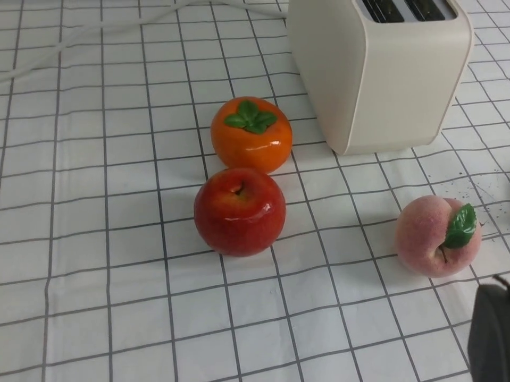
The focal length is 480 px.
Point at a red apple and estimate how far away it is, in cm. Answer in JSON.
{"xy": [240, 208], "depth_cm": 39.3}
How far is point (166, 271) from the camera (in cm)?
41.9
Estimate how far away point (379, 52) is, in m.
0.418
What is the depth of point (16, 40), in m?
0.572
